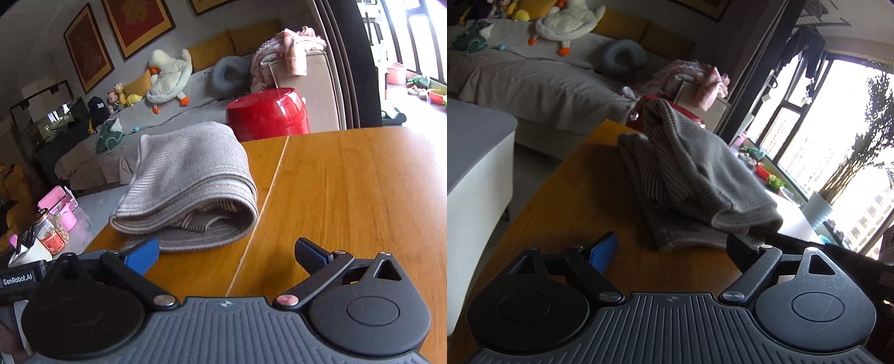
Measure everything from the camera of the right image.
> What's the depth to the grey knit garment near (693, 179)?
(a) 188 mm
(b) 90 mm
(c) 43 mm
(a) 188 mm
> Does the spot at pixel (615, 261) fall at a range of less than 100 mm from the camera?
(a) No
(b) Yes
(a) No
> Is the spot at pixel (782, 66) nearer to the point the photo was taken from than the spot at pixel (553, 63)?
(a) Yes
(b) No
(b) No
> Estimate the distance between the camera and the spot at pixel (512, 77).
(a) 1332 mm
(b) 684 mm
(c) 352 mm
(b) 684 mm
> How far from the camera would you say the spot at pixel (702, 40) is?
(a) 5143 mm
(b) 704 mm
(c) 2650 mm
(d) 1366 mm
(d) 1366 mm
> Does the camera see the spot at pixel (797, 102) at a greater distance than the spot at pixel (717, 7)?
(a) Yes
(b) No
(a) Yes
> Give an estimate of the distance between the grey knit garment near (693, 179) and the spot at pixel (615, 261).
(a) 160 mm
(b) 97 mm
(b) 97 mm
